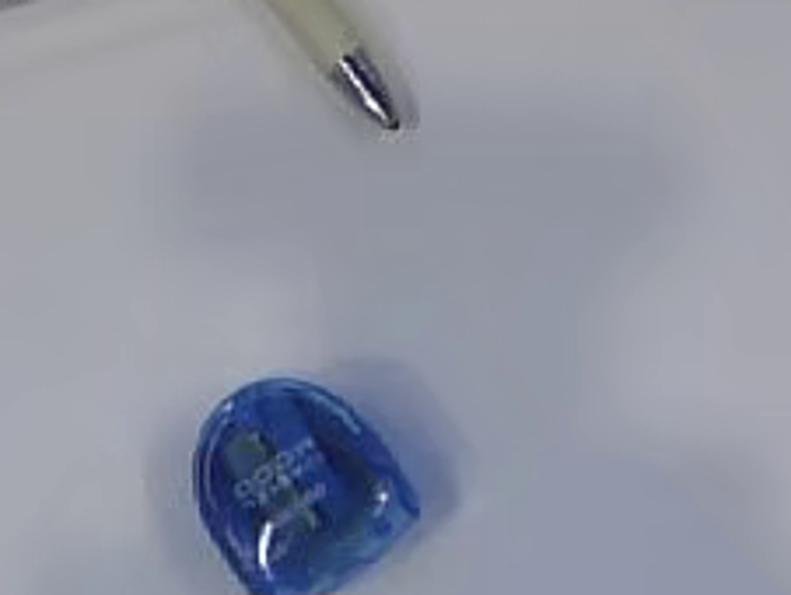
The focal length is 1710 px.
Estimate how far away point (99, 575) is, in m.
0.343
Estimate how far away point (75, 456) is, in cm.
34.8
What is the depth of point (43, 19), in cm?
36.4
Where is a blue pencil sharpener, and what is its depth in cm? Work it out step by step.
Pixel: (306, 498)
Edges: (232, 393), (355, 577)
Size in pixels = √((355 − 232)² + (577 − 393)²) = 221 px
Actual size ≈ 4.2 cm
Distance from the camera = focal length × actual size / size in pixels = 1710 × 4.2 / 221 = 32.5 cm
